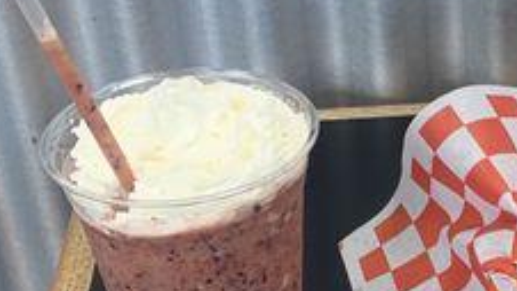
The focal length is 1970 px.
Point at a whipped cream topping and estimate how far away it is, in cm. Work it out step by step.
Position in the image: (188, 145)
Opposite edges: (72, 172), (307, 120)
Size in pixels = sqrt((307 - 72)**2 + (172 - 120)**2) = 241 px
True size ~ 8.5 cm
Depth = focal length * true size / size in pixels = 1970 * 8.5 / 241 = 69.5 cm
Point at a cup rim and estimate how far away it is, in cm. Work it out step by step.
Position in the image: (197, 198)
Opposite edges: (37, 152), (319, 122)
Size in pixels = sqrt((319 - 37)**2 + (152 - 122)**2) = 284 px
True size ~ 10.0 cm
Depth = focal length * true size / size in pixels = 1970 * 10.0 / 284 = 69.4 cm
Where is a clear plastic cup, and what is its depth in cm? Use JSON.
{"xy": [200, 276], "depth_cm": 67.9}
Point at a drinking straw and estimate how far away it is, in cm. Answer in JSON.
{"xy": [74, 81], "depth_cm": 64.9}
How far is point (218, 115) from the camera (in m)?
0.697
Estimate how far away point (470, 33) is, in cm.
91.5
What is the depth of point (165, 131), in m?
0.688
